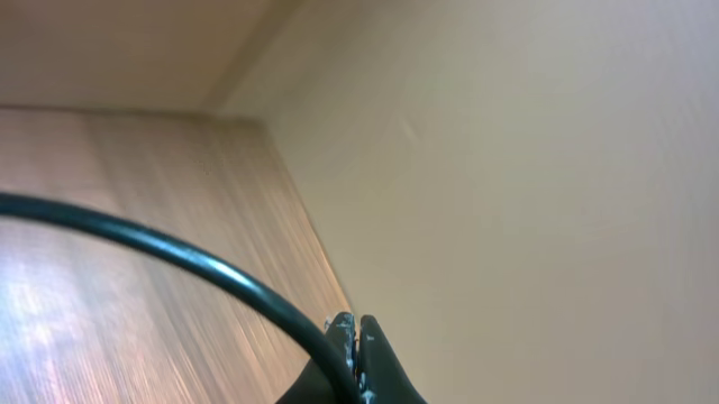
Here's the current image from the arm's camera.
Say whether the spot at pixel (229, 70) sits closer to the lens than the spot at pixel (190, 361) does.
No.

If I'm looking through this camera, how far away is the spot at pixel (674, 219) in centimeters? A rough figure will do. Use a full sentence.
Measured from the camera, the spot at pixel (674, 219) is 34 cm away.

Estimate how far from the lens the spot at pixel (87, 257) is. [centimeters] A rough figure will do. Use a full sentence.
The depth at the spot at pixel (87, 257) is 38 cm.

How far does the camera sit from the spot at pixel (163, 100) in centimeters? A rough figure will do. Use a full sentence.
The spot at pixel (163, 100) has a depth from the camera of 50 cm.

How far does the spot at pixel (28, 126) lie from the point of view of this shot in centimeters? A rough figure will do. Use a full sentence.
The distance from the camera to the spot at pixel (28, 126) is 40 cm.

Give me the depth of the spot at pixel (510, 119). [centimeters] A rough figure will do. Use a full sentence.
The camera sees the spot at pixel (510, 119) at a depth of 41 cm.

